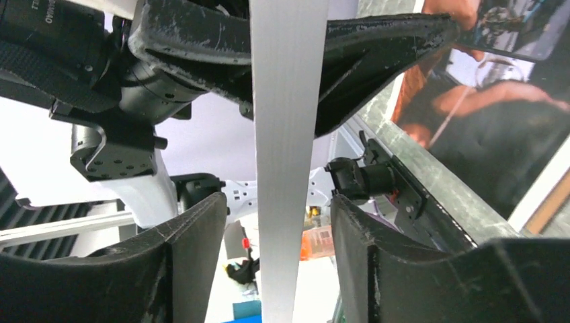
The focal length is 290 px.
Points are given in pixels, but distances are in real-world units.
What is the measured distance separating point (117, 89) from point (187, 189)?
28.8cm

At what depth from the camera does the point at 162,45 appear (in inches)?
3.57

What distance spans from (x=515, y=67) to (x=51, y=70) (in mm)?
421

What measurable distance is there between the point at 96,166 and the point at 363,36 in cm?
22.5

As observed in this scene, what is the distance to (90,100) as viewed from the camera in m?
0.177

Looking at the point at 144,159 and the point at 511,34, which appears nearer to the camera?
the point at 144,159

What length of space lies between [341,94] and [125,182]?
23.8 cm

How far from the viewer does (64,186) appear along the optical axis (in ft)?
2.568

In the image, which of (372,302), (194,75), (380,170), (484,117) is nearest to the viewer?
(372,302)

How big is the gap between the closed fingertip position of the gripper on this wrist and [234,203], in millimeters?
332

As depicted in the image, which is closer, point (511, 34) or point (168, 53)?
point (168, 53)

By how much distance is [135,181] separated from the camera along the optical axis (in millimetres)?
290

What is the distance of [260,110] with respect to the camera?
0.093 m

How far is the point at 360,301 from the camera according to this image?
9.1 cm

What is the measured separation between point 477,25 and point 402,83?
0.165 meters

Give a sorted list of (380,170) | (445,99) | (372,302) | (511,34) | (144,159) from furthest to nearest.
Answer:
(380,170), (445,99), (511,34), (144,159), (372,302)

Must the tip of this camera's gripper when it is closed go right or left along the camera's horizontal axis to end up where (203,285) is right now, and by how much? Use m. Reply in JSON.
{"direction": "left", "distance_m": 0.028}

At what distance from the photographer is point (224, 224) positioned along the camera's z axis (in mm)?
145

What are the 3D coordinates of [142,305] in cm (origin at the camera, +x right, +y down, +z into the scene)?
(-3.4, 3.3, 6.6)

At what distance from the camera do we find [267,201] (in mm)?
112

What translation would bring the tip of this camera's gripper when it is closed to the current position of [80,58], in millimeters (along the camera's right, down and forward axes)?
(-110, -75, 11)

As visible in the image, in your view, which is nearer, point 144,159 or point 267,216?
point 267,216

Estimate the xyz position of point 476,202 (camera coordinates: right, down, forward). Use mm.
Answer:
(262, 59, 407)

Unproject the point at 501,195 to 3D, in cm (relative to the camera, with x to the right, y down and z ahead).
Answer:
(26.6, 4.5, 36.5)

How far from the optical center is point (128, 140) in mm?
219

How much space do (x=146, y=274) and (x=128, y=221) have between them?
0.884m

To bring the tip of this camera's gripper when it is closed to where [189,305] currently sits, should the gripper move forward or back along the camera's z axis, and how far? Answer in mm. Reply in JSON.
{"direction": "back", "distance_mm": 53}
